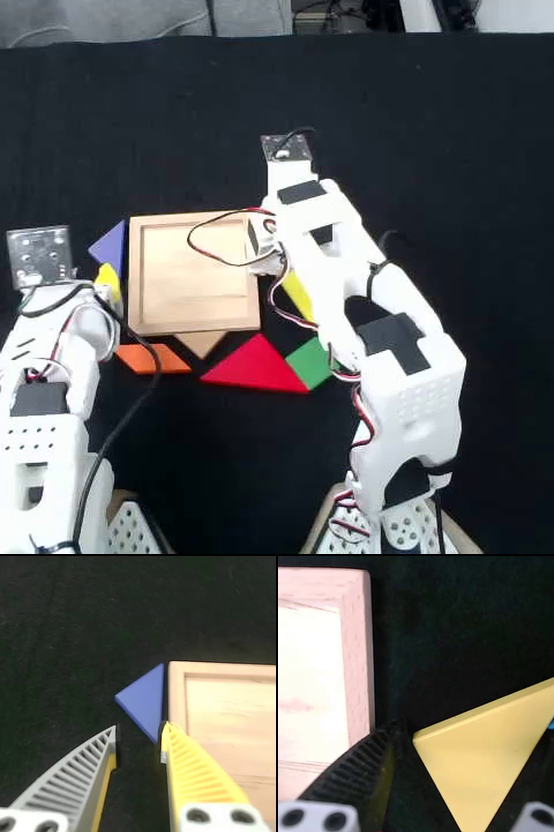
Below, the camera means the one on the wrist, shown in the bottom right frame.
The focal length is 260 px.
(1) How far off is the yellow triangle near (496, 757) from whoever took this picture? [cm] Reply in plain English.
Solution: The yellow triangle near (496, 757) sits 11.5 centimetres from the camera.
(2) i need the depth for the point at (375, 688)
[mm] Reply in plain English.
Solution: The distance between the lens and the point at (375, 688) is 113 millimetres.
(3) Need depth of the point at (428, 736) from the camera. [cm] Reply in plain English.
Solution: The distance from the camera to the point at (428, 736) is 11.4 centimetres.
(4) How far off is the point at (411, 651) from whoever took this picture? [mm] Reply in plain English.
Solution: The z-distance from the camera to the point at (411, 651) is 105 millimetres.
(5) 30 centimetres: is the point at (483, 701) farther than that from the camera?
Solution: No.
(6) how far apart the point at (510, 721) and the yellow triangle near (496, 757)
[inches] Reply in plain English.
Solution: The actual distance between the point at (510, 721) and the yellow triangle near (496, 757) is close to 0.8 inches.
